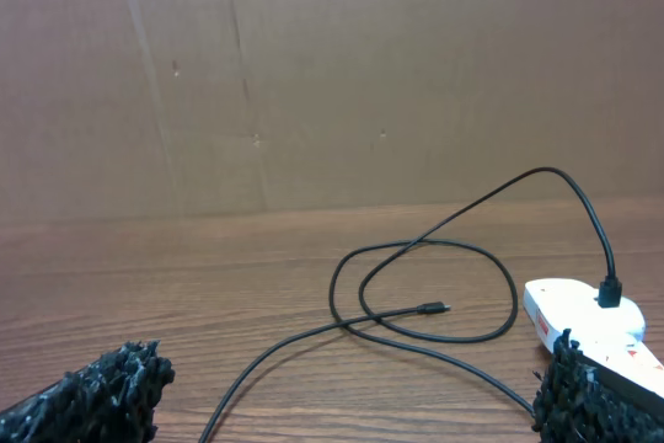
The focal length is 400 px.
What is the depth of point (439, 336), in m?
0.360
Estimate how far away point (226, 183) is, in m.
0.637
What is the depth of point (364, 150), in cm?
60.7
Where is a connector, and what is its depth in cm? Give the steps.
Position in the image: (610, 289)
Edges: (609, 276), (609, 307)
Size in pixels = 307 − 276 = 31 px
Actual size ≈ 2.4 cm
Distance from the camera = focal length × actual size ÷ size in pixels = 400 × 2.4 ÷ 31 = 31.0 cm
